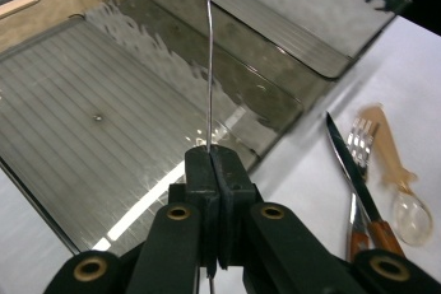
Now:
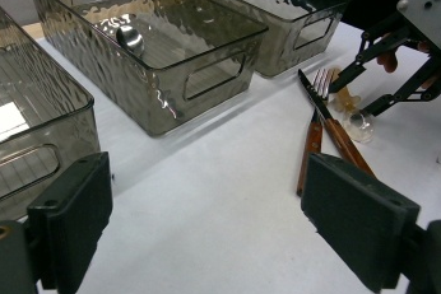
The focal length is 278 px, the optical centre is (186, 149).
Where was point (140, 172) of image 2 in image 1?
out of view
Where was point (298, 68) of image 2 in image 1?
[325, 109]
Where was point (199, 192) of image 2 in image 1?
out of view
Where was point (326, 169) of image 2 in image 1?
on the gripper
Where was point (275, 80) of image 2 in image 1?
[296, 137]
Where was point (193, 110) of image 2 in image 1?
hidden
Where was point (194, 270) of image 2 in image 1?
out of view
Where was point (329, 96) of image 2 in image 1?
[369, 161]
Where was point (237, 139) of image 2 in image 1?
hidden
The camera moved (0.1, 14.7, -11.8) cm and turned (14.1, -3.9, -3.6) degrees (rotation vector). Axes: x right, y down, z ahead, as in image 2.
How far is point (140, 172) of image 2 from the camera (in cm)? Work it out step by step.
Same point in image 1: out of view, so can't triangulate
Depth ≈ 24.1 cm
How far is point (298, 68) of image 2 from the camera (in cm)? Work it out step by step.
Same point in image 1: (325, 109)
Lens distortion: small
Corrected for the turn = (325, 109) rotated by (-14.1, 3.9, 3.6) degrees = (350, 187)
Shift in y = 187 − 68 = 119 px
Pixels from centre = 187 − 149 = 38 px
Depth = (focal length × move down − pixels from centre × move ahead) / shift = (278 × 14.7 − 38 × (-11.8)) / 119 = (4086.6 − (-448.4)) / 119 = 4535 / 119 = 38.1 cm
